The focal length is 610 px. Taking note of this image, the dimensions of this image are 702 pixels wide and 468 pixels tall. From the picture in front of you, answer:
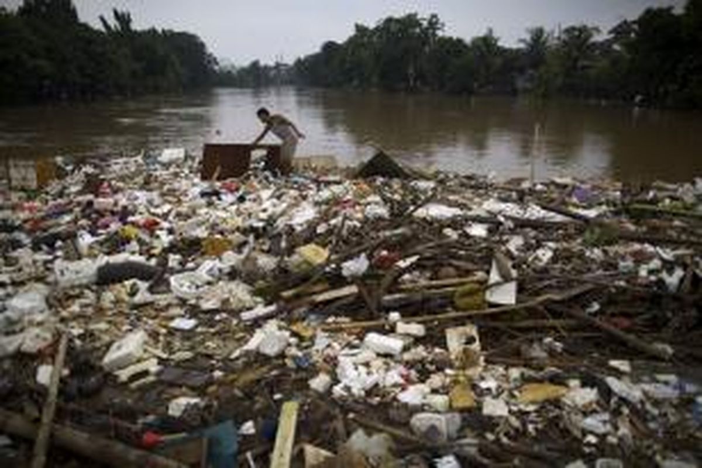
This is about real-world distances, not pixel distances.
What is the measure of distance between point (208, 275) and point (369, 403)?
2668 millimetres

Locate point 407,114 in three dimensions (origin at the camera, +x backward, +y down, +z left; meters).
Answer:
(-36.22, -7.09, -3.36)

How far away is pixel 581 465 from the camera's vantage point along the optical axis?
3219 mm

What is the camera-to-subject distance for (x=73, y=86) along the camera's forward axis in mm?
45812

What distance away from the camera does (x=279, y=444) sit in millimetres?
3342

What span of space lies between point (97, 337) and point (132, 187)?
18.6 feet

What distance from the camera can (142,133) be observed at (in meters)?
25.6

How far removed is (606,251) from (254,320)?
11.7 ft

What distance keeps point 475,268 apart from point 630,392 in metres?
1.73

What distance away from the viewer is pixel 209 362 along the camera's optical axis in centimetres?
440

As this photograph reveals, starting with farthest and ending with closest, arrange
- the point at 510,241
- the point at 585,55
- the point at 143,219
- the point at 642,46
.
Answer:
the point at 585,55 > the point at 642,46 > the point at 143,219 > the point at 510,241

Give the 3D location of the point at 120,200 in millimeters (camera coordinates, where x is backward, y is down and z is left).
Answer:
(-8617, -469, 3263)

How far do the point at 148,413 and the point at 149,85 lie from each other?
64.0m

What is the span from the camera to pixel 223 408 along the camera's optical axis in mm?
3791

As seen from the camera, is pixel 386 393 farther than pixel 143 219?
No

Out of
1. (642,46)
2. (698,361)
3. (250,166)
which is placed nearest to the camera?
(698,361)

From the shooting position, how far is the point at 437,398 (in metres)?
3.82

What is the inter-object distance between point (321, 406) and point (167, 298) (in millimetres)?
2311

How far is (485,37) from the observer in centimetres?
5916

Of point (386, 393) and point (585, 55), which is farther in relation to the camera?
point (585, 55)

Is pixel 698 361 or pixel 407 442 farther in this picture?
pixel 698 361

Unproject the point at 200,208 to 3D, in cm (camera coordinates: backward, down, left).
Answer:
(-837, -35, 207)

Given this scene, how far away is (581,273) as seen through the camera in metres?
5.32
